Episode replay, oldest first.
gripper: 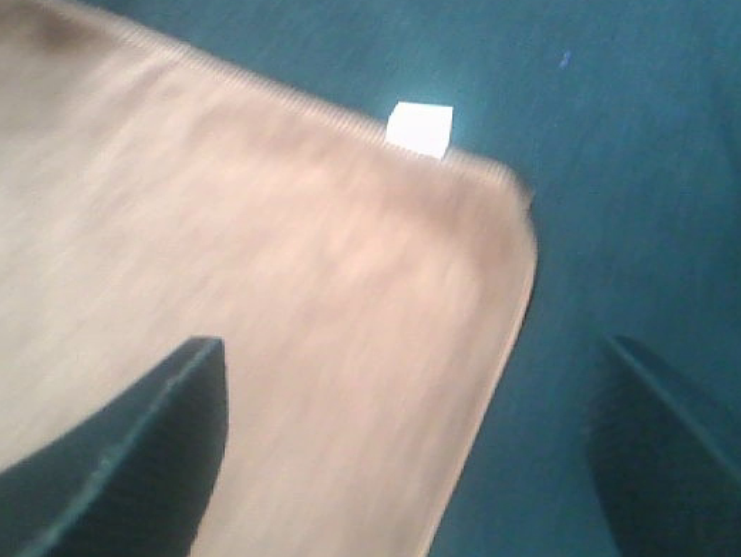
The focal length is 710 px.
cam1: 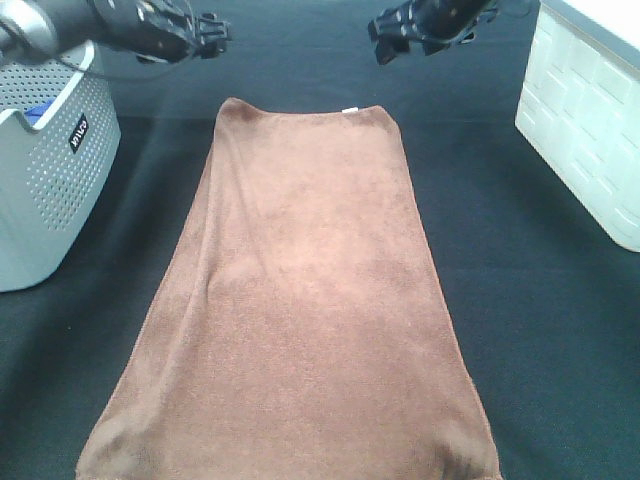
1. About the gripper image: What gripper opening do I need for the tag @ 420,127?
0.029 m
